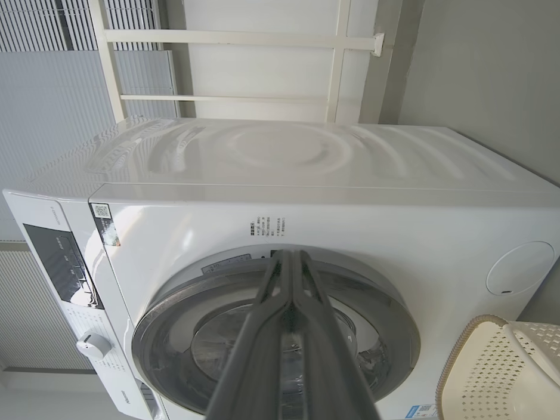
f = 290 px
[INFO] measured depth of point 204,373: 20.7 in.
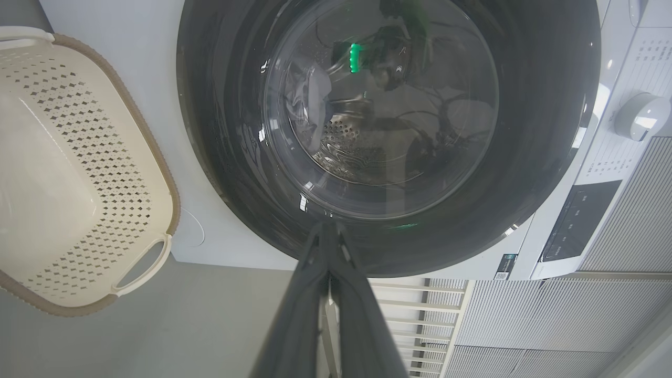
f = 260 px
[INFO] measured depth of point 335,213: 15.1 in.
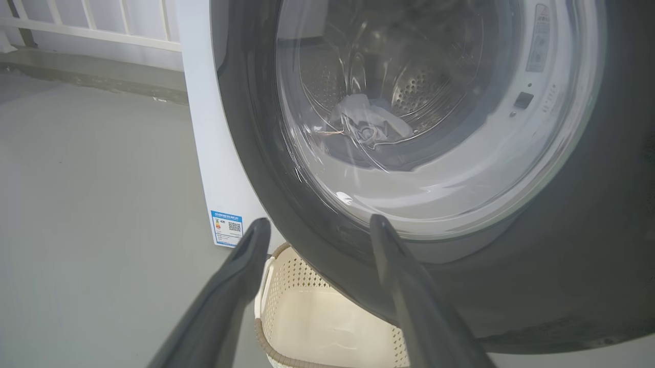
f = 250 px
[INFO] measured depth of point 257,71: 12.3 in.
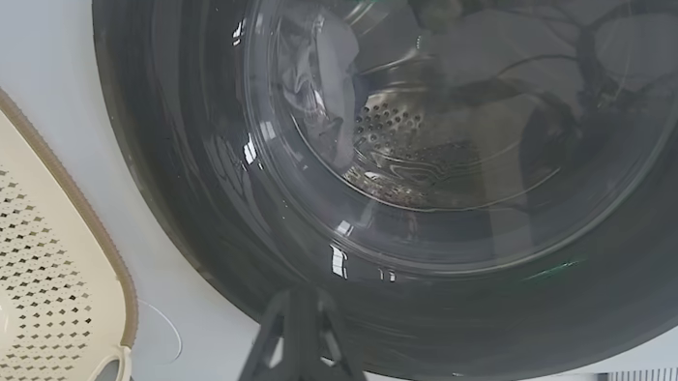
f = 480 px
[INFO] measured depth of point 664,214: 12.2 in.
